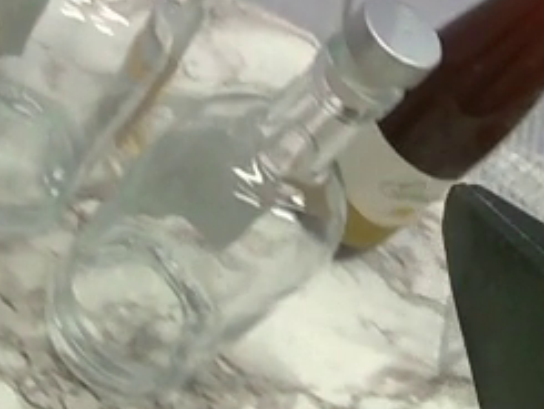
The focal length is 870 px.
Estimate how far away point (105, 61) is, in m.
0.381
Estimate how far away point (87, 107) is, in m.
0.393
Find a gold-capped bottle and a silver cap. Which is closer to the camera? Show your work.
Gold-capped bottle: pixel (507, 50), depth ≈ 44.0 cm
Silver cap: pixel (391, 47), depth ≈ 29.4 cm
Compare the depths: 29.4 < 44.0
Answer: silver cap
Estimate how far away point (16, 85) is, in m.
0.384
